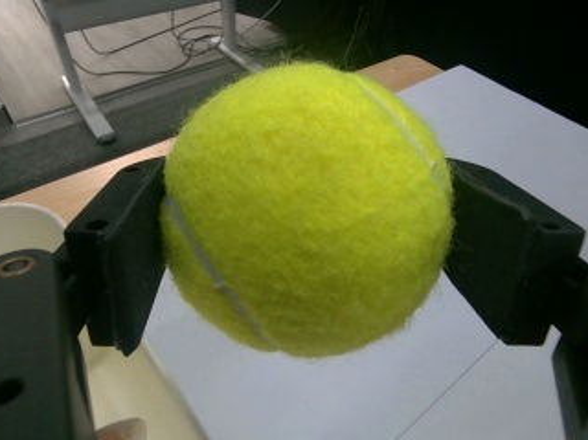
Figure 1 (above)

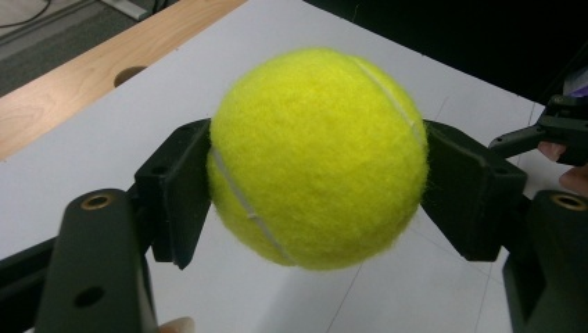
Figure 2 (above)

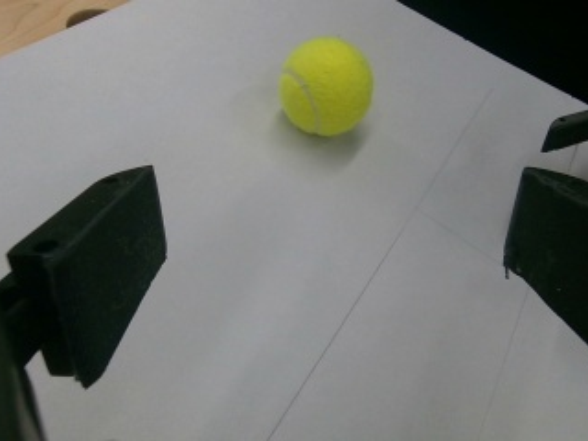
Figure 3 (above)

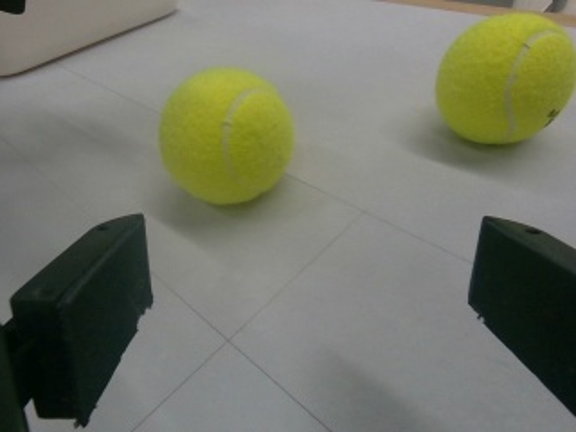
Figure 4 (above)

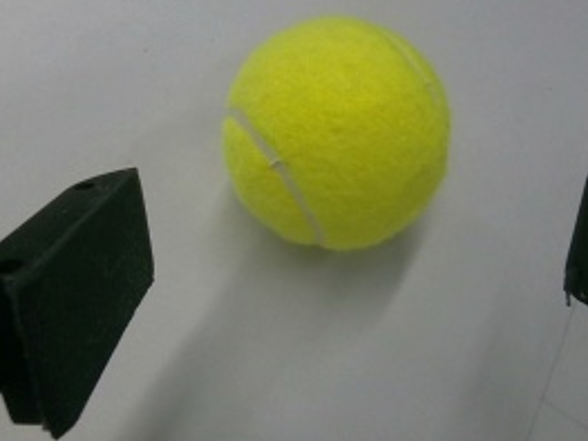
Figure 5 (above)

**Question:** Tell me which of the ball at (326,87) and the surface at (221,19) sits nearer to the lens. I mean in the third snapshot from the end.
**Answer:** ball at (326,87)

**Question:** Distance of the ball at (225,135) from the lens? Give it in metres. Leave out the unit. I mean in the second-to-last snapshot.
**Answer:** 0.166

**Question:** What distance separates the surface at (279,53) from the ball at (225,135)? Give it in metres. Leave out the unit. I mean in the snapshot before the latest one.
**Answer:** 0.220

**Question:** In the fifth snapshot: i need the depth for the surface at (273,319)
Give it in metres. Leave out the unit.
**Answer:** 0.152

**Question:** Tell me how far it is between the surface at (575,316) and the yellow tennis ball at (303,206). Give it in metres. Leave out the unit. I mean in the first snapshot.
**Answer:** 0.055

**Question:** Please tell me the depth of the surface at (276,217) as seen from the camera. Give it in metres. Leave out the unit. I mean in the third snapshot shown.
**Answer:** 0.258

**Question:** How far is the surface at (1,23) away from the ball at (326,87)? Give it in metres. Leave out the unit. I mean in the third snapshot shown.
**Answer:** 0.288

